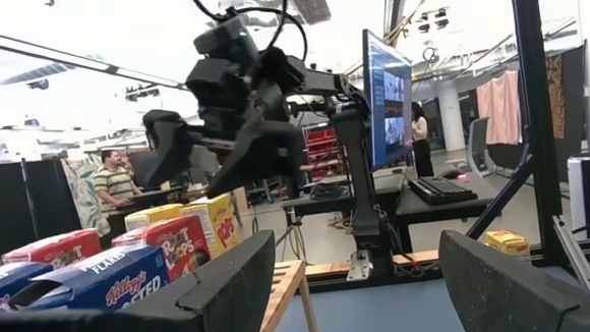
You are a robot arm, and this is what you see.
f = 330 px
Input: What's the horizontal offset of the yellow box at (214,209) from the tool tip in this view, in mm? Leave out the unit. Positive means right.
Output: -157
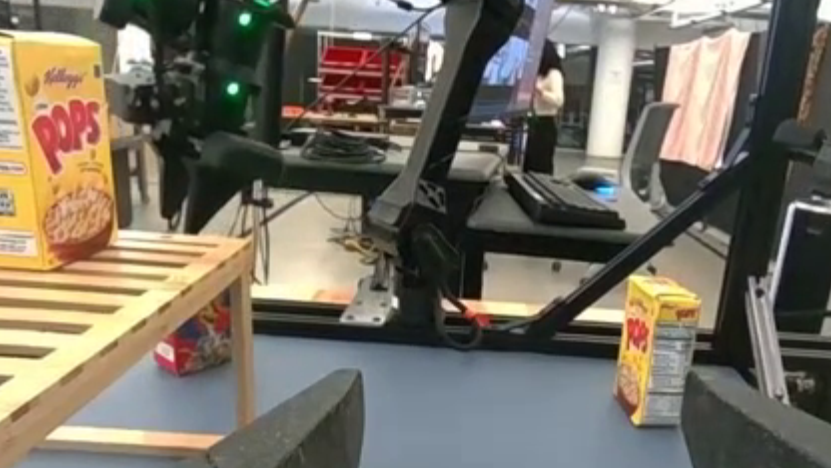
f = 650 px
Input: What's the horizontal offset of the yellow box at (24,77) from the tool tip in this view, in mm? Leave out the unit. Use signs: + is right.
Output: -233
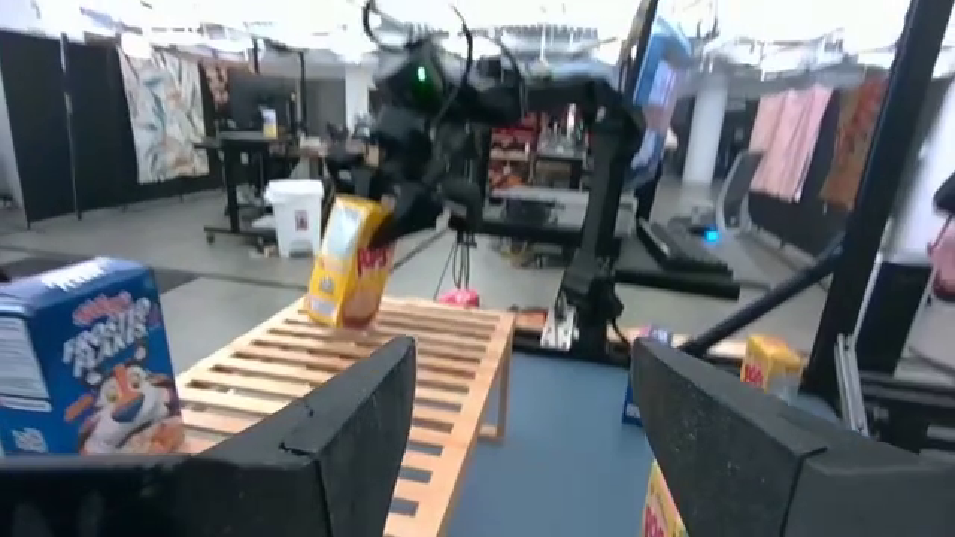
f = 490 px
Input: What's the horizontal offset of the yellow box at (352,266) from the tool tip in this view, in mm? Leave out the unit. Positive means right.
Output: -134
